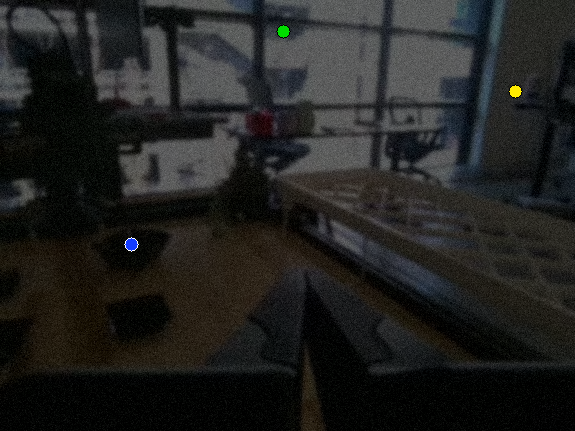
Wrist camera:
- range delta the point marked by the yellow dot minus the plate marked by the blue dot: 3.9 metres
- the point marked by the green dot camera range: 3.6 metres
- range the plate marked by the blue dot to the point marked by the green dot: 3.5 metres
